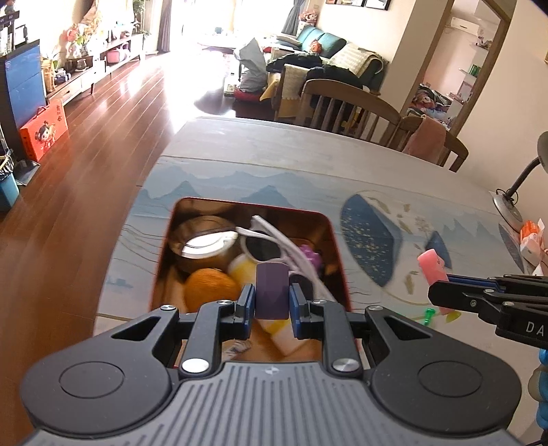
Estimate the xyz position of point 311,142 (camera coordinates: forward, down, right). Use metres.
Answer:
(0.548, -0.194, 0.092)

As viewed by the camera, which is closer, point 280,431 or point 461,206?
point 280,431

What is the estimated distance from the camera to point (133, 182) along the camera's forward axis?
1.369m

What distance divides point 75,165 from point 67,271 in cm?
87.9

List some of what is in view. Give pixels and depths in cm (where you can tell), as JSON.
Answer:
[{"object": "green pushpin", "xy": [429, 314], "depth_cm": 30.1}, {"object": "purple block", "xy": [271, 288], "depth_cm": 15.1}, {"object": "open red tin", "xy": [337, 247]}, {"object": "desk lamp", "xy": [508, 210]}]

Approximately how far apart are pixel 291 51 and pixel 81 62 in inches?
87.64

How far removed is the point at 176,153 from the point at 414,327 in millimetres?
445

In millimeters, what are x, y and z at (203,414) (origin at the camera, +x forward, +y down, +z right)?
(43, 40, -14)

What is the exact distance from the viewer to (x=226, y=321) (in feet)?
0.324

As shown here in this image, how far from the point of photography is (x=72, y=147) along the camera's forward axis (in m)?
1.470

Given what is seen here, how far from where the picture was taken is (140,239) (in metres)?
0.297

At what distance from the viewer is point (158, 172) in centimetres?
38.3

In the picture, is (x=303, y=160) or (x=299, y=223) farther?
(x=303, y=160)

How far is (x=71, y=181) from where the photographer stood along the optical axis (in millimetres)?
1258

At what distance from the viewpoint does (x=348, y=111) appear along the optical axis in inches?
40.63

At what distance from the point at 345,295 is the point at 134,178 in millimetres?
1516

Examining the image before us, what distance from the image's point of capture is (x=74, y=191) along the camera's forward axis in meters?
1.213

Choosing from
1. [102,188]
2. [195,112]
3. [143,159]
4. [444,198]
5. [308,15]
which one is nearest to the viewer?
[444,198]
